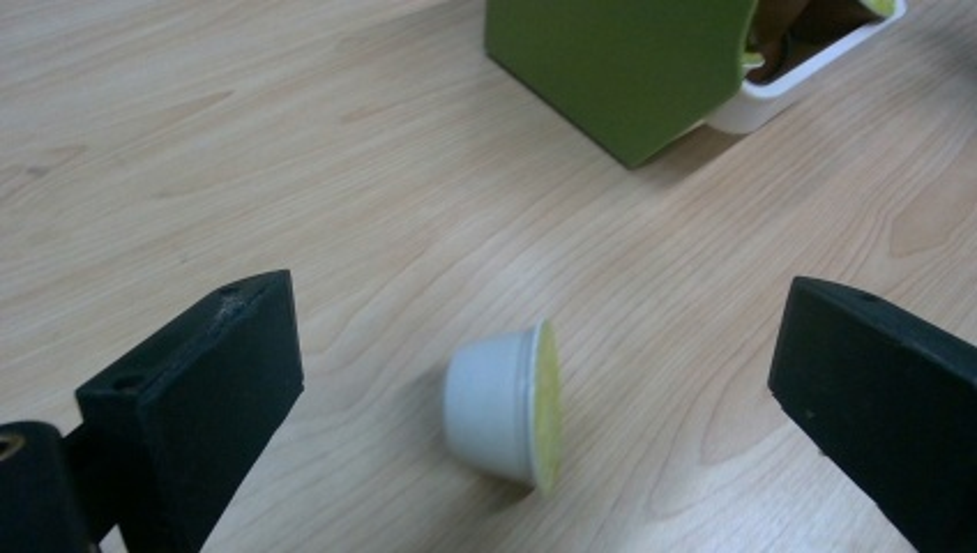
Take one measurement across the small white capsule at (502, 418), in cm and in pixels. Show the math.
Actual size ≈ 4.0 cm
Endpoints: (502, 335), (502, 475)
Size in pixels = 475 − 335 = 140 px
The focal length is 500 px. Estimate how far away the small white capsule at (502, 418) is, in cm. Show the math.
Depth = focal length × actual size ÷ size in pixels = 500 × 4.0 ÷ 140 = 14.3 cm
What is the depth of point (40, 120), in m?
0.242
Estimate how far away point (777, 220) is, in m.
0.238
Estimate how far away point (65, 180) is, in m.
0.223
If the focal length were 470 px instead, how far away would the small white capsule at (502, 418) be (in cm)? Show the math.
Depth = focal length × actual size ÷ size in pixels = 470 × 4.0 ÷ 140 = 13.4 cm
